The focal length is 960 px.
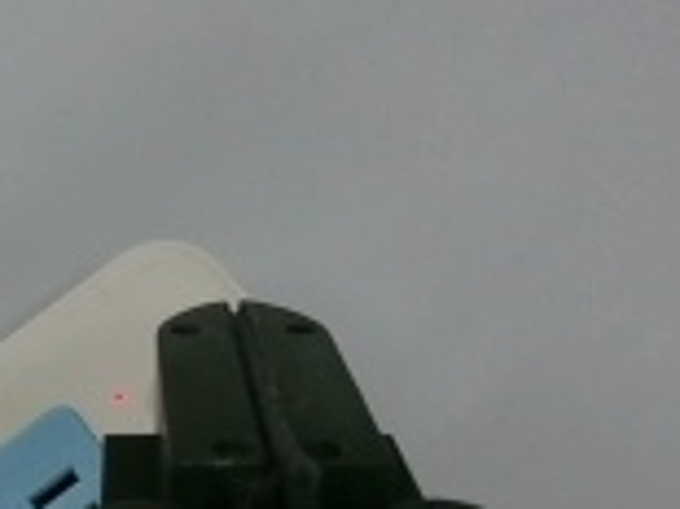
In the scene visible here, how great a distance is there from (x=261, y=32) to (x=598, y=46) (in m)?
0.068

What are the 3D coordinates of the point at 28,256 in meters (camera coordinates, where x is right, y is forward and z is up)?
(-0.063, 0.186, 0.000)

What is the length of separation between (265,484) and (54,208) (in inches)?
4.97

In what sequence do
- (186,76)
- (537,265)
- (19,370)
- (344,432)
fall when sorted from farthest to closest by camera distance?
(186,76) → (537,265) → (19,370) → (344,432)

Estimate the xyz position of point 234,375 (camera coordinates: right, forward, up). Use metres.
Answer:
(-0.011, 0.097, -0.012)

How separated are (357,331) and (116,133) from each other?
0.221 feet

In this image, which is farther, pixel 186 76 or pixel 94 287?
pixel 186 76

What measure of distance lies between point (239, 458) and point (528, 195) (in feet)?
0.397

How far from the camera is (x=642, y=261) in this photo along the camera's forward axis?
184 mm

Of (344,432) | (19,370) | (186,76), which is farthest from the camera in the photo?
(186,76)

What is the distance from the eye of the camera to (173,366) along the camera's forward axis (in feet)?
0.324

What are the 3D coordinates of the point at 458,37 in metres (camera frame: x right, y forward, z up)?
(0.023, 0.208, 0.044)

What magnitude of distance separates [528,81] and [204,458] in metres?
0.141

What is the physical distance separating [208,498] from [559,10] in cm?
15.9

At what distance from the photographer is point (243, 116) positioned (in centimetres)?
20.0

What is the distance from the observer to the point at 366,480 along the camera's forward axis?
0.265 feet

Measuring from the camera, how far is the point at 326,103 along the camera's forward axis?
0.201m

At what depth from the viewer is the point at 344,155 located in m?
0.195

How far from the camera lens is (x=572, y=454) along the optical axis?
0.167 meters

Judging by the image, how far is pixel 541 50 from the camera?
0.676ft

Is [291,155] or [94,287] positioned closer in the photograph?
[94,287]

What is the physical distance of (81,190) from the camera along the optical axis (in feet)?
0.633
